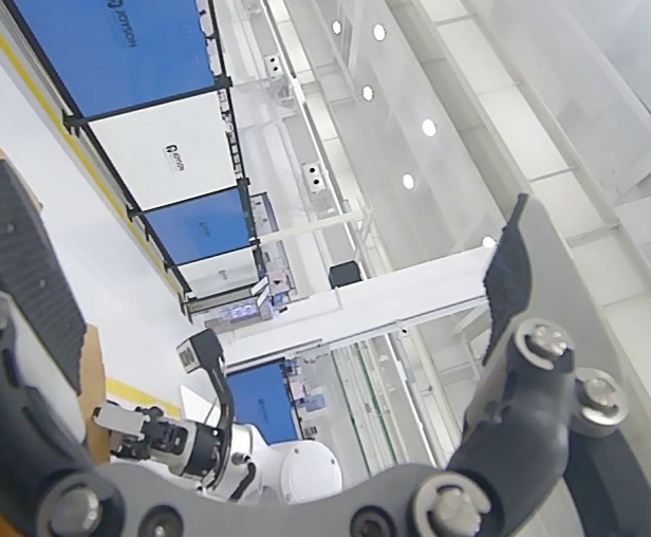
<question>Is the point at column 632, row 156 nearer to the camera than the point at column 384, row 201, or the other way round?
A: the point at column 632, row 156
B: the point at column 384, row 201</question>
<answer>A</answer>
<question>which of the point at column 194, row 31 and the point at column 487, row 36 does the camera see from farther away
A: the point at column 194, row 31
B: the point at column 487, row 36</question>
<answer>B</answer>
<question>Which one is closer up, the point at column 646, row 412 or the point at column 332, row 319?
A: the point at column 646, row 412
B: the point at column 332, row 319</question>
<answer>A</answer>
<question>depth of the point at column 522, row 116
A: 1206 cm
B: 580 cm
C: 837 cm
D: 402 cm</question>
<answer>B</answer>
